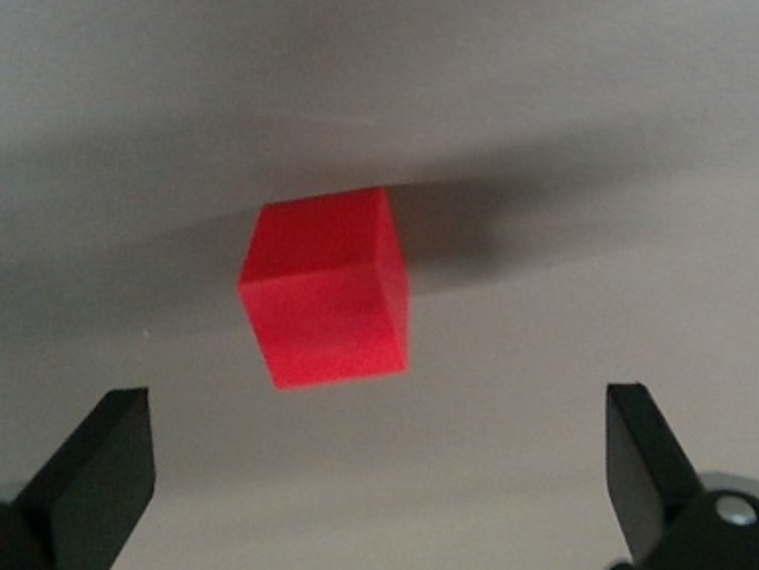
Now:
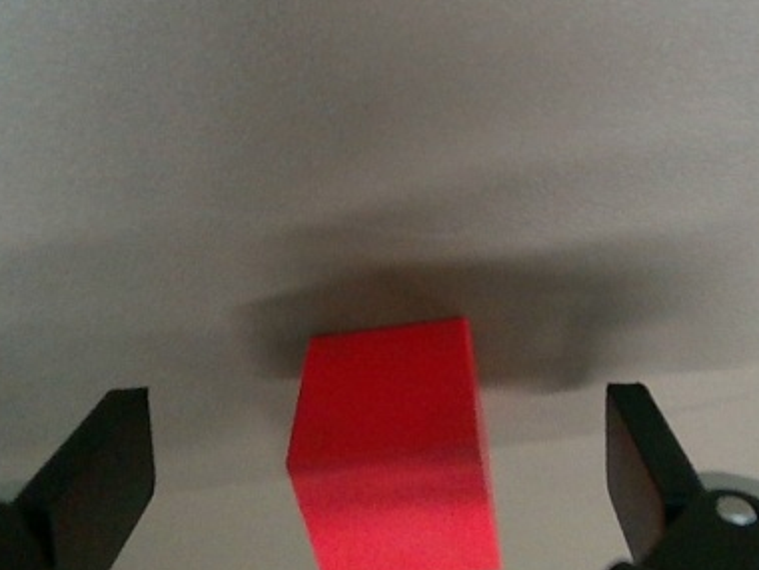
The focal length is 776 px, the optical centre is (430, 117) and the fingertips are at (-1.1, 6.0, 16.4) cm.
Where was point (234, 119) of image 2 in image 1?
[210, 28]
